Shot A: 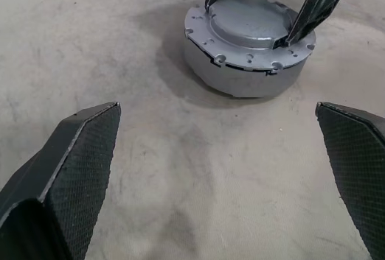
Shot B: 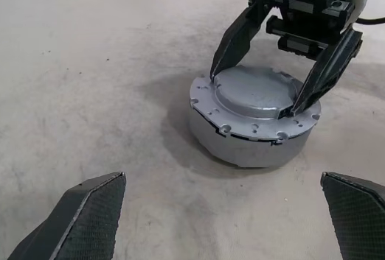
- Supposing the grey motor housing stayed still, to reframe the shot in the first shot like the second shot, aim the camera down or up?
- up
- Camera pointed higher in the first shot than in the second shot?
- no
